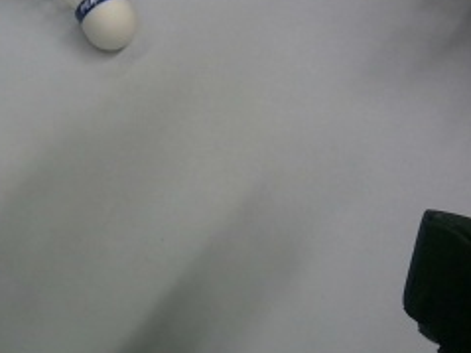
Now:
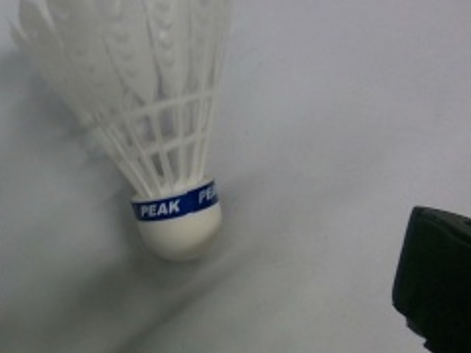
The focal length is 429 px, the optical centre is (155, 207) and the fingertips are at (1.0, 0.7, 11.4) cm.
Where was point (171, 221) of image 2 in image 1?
[99, 8]
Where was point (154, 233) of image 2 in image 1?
[90, 25]
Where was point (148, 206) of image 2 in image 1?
[83, 3]
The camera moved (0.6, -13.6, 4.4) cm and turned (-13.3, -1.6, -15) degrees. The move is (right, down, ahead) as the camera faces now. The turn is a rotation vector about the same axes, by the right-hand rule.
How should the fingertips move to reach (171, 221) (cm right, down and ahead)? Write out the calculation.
Match in image 1: (99, 8)
Lens distortion: small
Corrected for the turn = (99, 8) rotated by (13.3, 1.6, 15) degrees = (179, -137)
Shift in y = -137 - 221 = -358 px
Pixels from centre = -137 - 207 = -344 px
Depth = (focal length * move down - pixels from centre * move ahead) / shift = (429 * (-13.6) - (-344) * 4.4) / (-358) = (-5834.4 - (-1513.6)) / (-358) = -4320.8 / (-358) = 12.1 cm
Right of the camera = (x - centre x) * depth / focal length = (171 - 155) * 12.1 / 429 = 0.5 cm
Down from the camera = (y - centre y) * depth / focal length = (221 - 207) * 12.1 / 429 = 0.4 cm
From the fingertips = (right, down, depth) - fingertips = (0.5, 0.4, 12.1) - (1.0, 0.7, 11.4) = (-0.5, -0.3, 0.7) cm
Would the fingertips close on that exact spot? maybe
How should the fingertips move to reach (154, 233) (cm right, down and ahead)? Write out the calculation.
Match in image 1: (90, 25)
Lens distortion: small
Corrected for the turn = (90, 25) rotated by (13.3, 1.6, 15) degrees = (164, -118)
Shift in y = -118 - 233 = -351 px
Pixels from centre = -118 - 207 = -325 px
Depth = (focal length * move down - pixels from centre * move ahead) / shift = (429 * (-13.6) - (-325) * 4.4) / (-351) = (-5834.4 - (-1430)) / (-351) = -4404.4 / (-351) = 12.5 cm
Right of the camera = (x - centre x) * depth / focal length = (154 - 155) * 12.5 / 429 = 0.0 cm
Down from the camera = (y - centre y) * depth / focal length = (233 - 207) * 12.5 / 429 = 0.8 cm
From the fingertips = (right, down, depth) - fingertips = (0.0, 0.8, 12.5) - (1.0, 0.7, 11.4) = (-1.0, 0.1, 1.1) cm
Would the fingertips close on that exact spot? maybe
